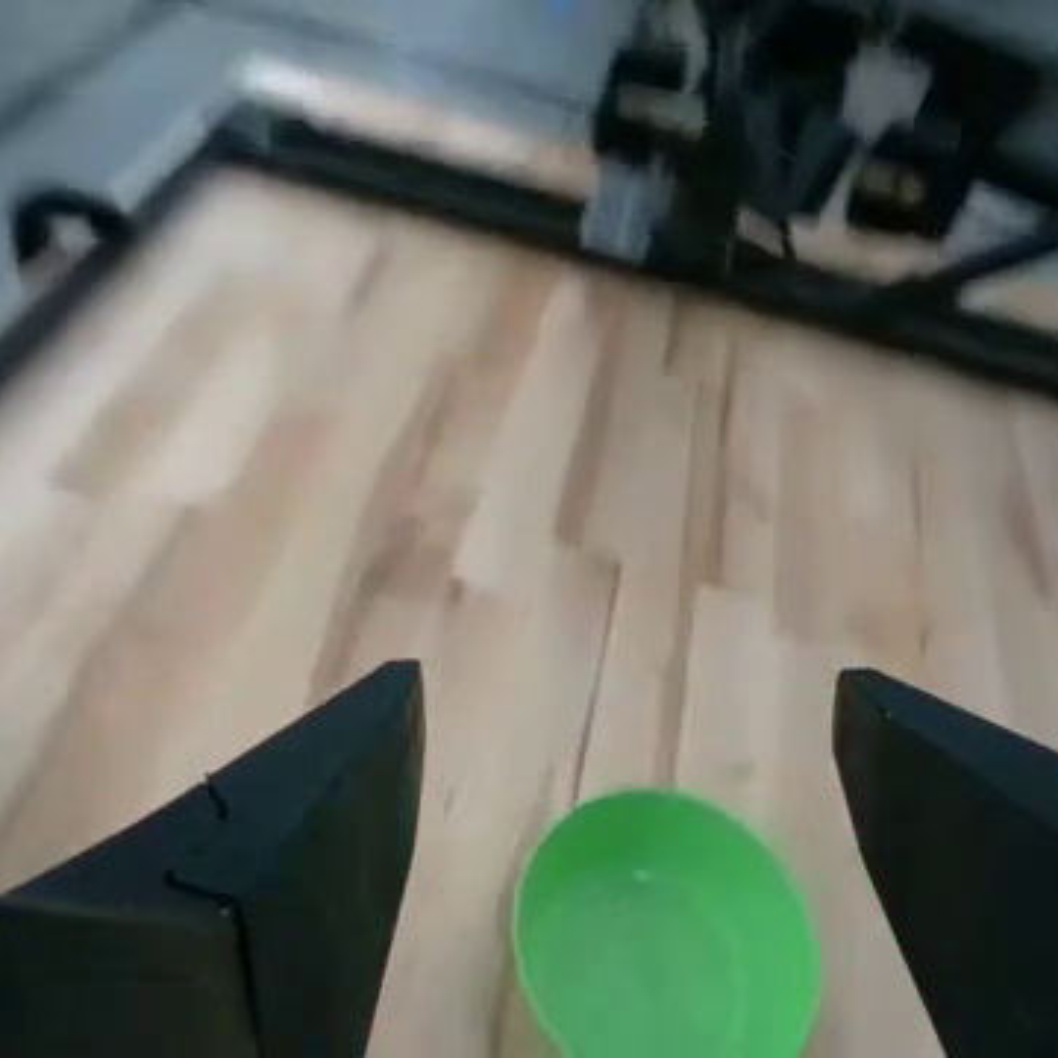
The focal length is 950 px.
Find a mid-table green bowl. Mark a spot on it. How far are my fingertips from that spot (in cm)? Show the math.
Where the fingertips would meet: at (634, 705), depth ≈ 11.0 cm
Mid-table green bowl: at (668, 927), depth ≈ 42.3 cm
Ahead = object depth − fingertip depth = 42.3 − 11.0 = 31.3 cm
Right of the fingertips ≈ 4.4 cm
Down from the fingertips ≈ 15.4 cm
Distance = √(ahead² + right² + down²) = √(31.3² + 4.4² + 15.4²) = 35.2 cm
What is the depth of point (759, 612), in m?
0.595
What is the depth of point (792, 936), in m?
0.401
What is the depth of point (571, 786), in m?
0.486
